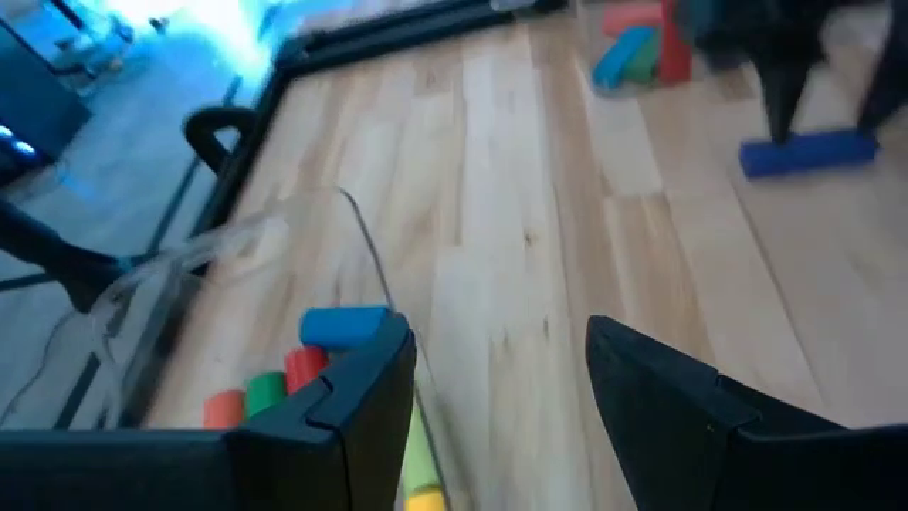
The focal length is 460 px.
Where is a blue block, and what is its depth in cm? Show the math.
Position in the image: (815, 151)
Edge pixels: (806, 135), (810, 169)
Apparent size = √((810 - 806)² + (169 - 135)²) = 34 px
Actual size ≈ 2.3 cm
Depth = focal length · actual size / apparent size = 460 · 2.3 / 34 = 31.1 cm
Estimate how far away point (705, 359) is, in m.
0.261
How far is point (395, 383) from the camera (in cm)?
8.2
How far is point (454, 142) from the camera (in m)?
0.440
